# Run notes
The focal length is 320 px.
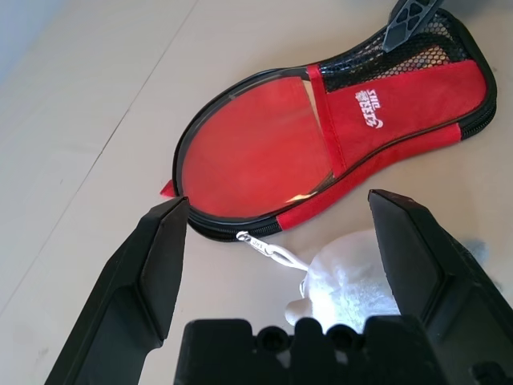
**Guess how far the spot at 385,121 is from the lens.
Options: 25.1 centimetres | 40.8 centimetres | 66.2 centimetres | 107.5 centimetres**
25.1 centimetres

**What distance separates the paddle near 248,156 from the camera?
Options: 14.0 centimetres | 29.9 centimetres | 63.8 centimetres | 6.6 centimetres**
29.9 centimetres

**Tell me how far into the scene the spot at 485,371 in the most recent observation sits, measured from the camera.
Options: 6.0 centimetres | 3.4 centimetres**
6.0 centimetres

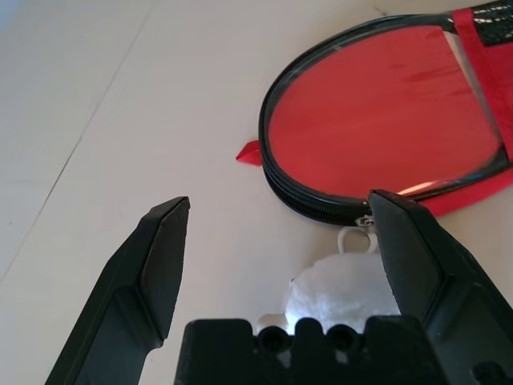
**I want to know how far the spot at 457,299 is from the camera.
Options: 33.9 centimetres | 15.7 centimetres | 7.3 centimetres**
7.3 centimetres

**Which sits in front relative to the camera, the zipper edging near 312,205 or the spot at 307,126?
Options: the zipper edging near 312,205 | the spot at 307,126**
the zipper edging near 312,205

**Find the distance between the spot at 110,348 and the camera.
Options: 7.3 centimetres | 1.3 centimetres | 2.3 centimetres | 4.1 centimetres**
7.3 centimetres

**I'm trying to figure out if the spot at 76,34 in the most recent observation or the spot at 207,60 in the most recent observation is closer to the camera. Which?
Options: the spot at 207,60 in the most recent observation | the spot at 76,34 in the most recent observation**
the spot at 207,60 in the most recent observation

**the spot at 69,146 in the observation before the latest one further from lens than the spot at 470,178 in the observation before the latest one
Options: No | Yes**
Yes

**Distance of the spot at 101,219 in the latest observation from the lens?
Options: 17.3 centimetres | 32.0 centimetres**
32.0 centimetres

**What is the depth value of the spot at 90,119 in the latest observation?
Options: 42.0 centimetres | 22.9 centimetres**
42.0 centimetres

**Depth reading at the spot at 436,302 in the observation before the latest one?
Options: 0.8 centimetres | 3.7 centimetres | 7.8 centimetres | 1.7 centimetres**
7.8 centimetres

